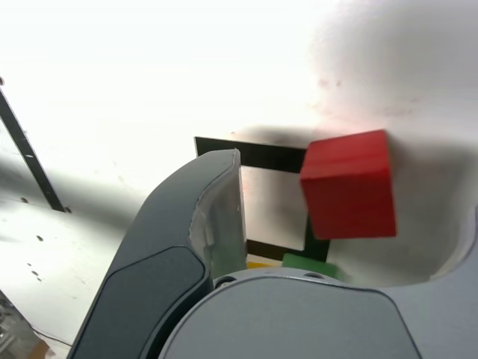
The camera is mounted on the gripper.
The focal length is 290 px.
### Checking: how far is the straight black strip seen at <261, 156> from the red cube seen at <346, 177>? Round it. Reply in plain English.
From the straight black strip seen at <261, 156> to the red cube seen at <346, 177> it is 3 inches.

### Determine whether the red cube is narrower than 3 inches. (yes/no)
Yes.

### Tell me the distance from the camera to the red cube. Round it. Reply in plain English.
The camera is separated from the red cube by 5 inches.

### From where this photo was taken, how far away is the straight black strip seen at <261, 156>? Round it. Reply in plain English.
The z-distance from the camera to the straight black strip seen at <261, 156> is 7 inches.

